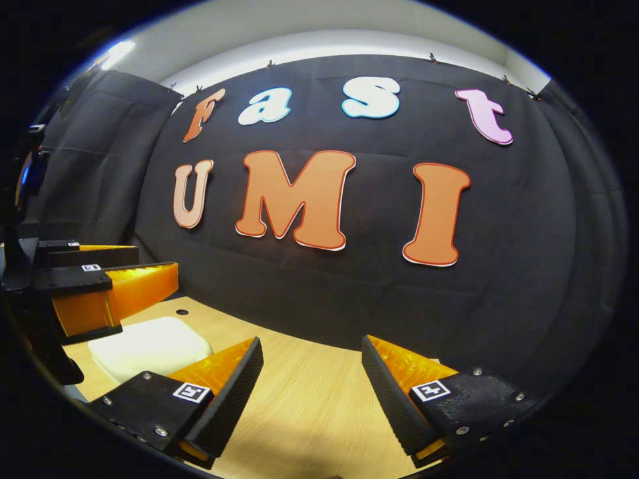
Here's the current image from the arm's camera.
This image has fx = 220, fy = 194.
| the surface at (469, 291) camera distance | 480 millimetres |
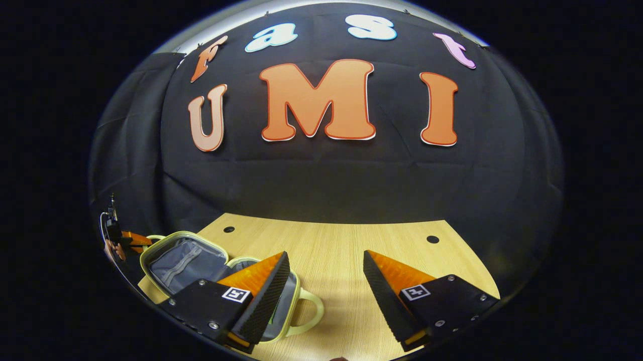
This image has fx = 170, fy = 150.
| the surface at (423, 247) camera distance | 469 millimetres |
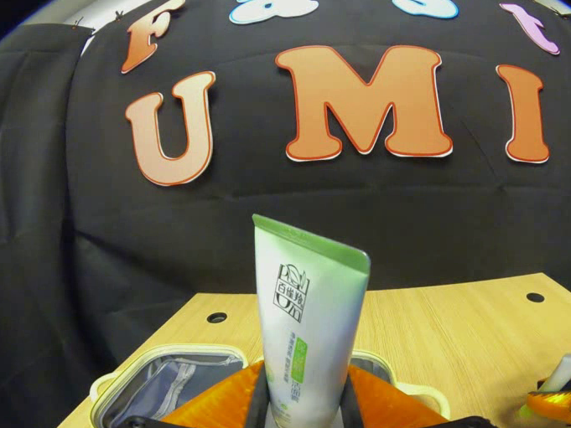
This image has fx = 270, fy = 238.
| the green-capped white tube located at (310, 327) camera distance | 82 millimetres |
